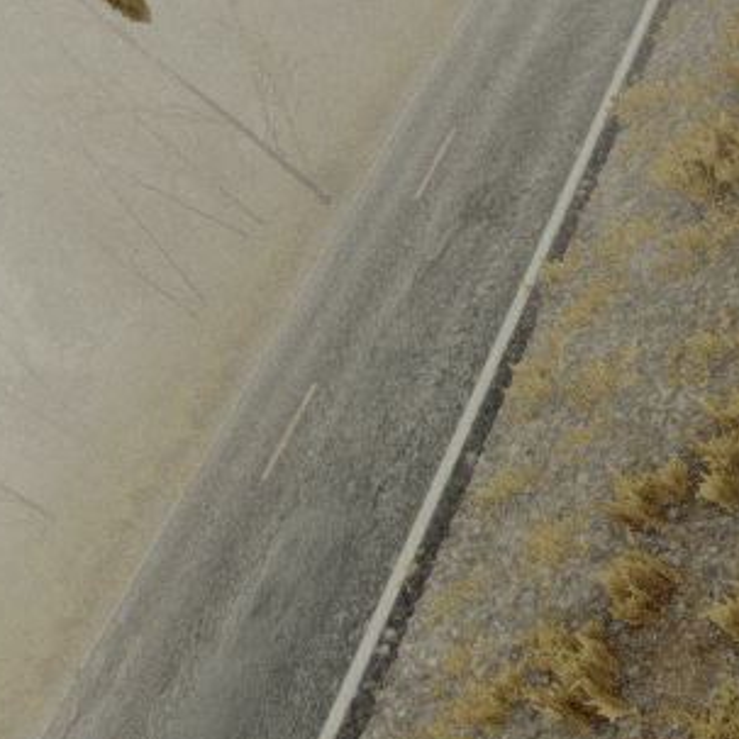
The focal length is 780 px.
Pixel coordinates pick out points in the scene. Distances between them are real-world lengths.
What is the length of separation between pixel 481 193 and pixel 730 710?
301 inches

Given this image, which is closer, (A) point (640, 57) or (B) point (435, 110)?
(A) point (640, 57)

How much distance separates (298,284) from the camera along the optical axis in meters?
16.2

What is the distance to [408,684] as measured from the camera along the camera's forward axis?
540cm

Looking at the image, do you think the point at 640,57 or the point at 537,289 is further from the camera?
the point at 640,57

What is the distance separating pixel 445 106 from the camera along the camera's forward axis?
14.3 meters

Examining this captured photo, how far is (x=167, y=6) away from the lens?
108 ft

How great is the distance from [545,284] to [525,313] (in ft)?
1.09

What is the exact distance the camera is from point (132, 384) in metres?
23.9

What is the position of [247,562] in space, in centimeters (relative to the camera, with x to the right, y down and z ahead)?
(-136, 217, 843)

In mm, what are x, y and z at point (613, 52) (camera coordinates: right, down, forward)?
(2838, -3619, 9698)

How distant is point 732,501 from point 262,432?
7.55 meters

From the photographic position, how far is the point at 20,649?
45.4ft

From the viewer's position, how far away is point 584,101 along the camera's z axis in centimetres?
943

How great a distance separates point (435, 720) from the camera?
498cm

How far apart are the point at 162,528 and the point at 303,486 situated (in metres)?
4.88

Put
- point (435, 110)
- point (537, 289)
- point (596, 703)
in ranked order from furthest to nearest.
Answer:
point (435, 110) > point (537, 289) > point (596, 703)

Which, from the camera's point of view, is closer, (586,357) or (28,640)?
(586,357)

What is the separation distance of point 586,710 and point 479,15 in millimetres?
15652

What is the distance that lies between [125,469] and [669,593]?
53.4ft

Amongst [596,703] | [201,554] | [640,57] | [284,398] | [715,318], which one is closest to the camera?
[596,703]

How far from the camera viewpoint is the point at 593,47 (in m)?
10.2

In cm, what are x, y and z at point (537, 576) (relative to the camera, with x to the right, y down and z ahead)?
(113, 142, 514)
